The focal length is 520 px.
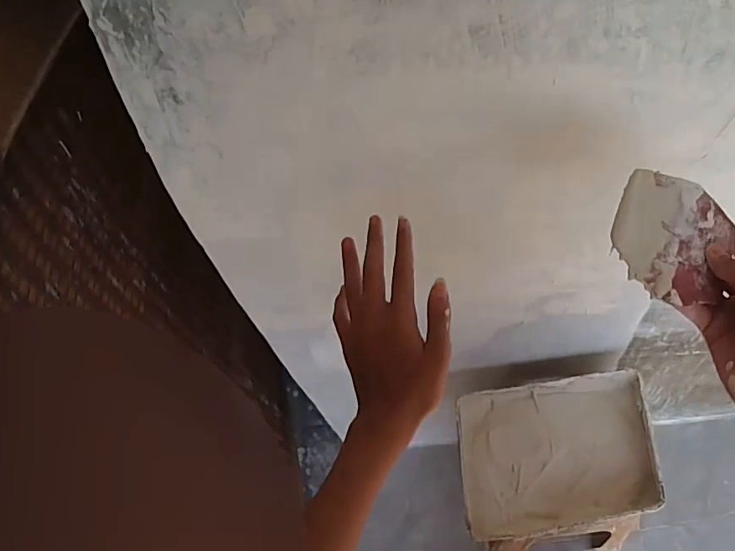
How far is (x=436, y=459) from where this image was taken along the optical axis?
1.311m

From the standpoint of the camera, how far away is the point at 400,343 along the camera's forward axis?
15.89 inches

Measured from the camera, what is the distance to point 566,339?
91.2 centimetres

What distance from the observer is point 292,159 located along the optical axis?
58.6cm

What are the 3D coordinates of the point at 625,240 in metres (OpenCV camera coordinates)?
(0.164, -0.026, 0.301)

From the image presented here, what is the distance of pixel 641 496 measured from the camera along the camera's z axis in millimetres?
758

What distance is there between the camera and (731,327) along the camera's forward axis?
28.5 cm

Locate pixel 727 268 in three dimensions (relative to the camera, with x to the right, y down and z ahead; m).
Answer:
(0.235, -0.012, 0.282)

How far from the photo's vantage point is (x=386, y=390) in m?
0.400

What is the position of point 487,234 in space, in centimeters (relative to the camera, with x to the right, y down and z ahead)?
(15.9, -5.5, 67.9)

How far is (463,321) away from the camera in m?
0.841

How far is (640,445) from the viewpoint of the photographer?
807 mm
